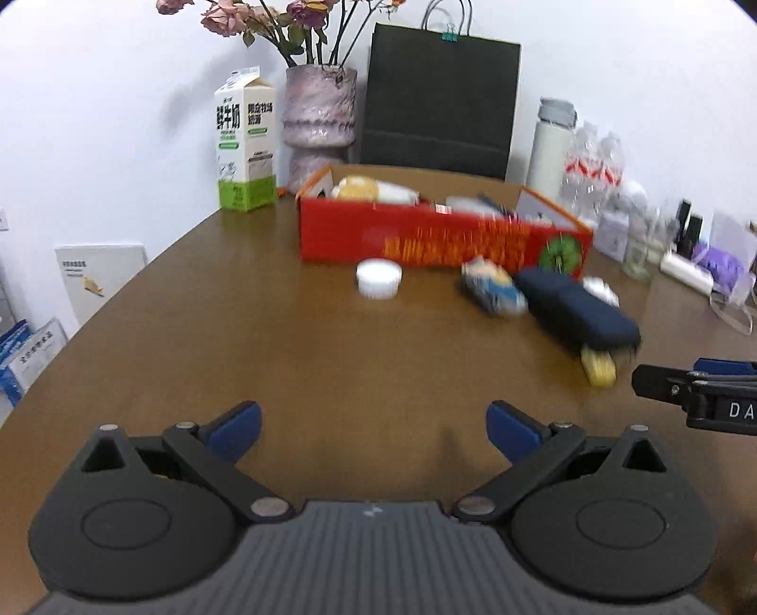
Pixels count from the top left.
Quick one: the brown wooden desk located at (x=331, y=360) or the white round lid, which is farther out from the camera?
(A) the brown wooden desk
(B) the white round lid
(B) the white round lid
is the white round lid thinner than 20 millimetres across
(A) No
(B) Yes
(A) No
How far does the camera sit from the milk carton?
(A) 134 millimetres
(B) 300 millimetres
(C) 450 millimetres
(D) 200 millimetres
(C) 450 millimetres
